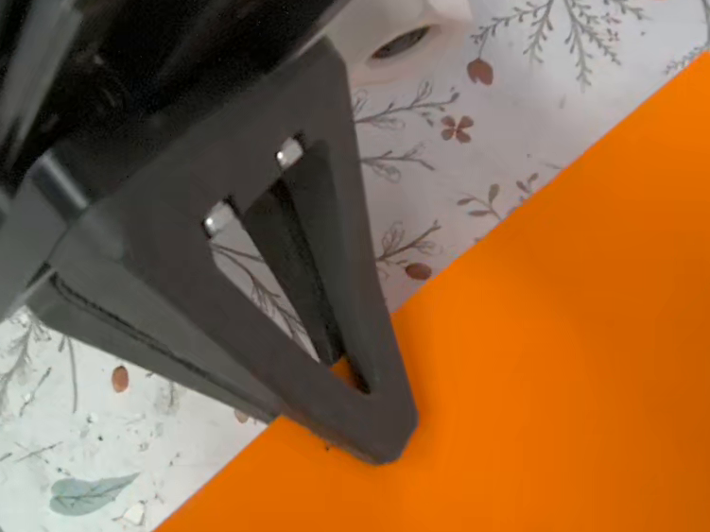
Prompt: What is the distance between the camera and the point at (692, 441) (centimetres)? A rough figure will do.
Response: 16

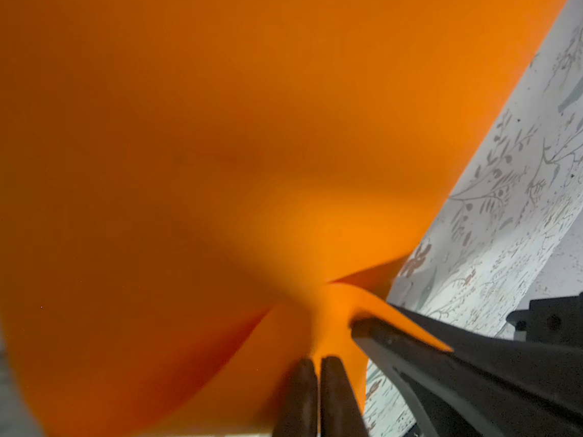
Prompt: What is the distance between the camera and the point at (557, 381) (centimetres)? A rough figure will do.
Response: 10

